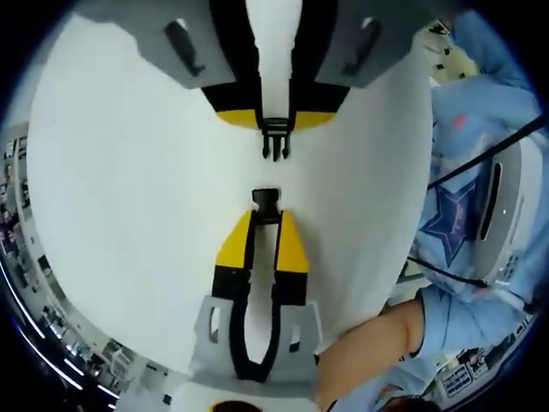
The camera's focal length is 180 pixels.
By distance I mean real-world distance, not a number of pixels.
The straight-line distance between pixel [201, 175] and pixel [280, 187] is 6.5 cm.
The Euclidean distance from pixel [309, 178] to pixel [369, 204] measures 5.8 cm.
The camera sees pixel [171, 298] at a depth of 18.4 cm.
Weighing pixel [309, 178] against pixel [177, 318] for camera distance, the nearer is pixel [309, 178].
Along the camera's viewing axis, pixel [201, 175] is 13.5 cm out.
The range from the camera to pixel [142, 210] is 14.6 cm.
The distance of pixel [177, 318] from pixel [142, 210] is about 16.8 cm.
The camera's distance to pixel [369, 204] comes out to 14.0 cm.
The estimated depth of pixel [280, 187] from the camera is 13.8 cm.
